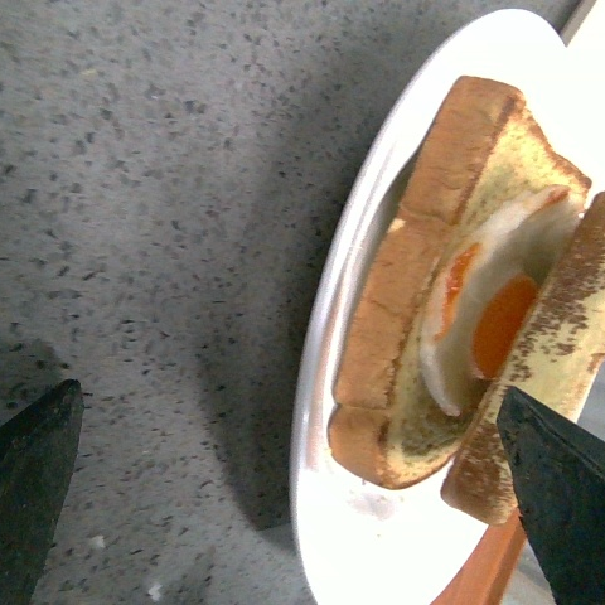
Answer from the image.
Work out how far left or right the fried egg is from the claw. -> right: 2.7 inches
Project the fingertip-to-fried egg vector onto the approach axis: how long is it? -> 2.1 inches
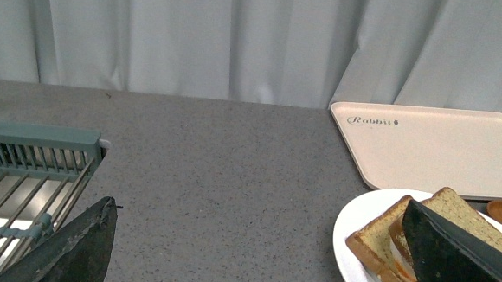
Work out how far left or right the plate at (356, 265) is from the claw. -> right: 4.9 inches
Project the fingertip-to-plate at (356, 265) vector onto the approach axis: how long is it? -> 6.5 inches
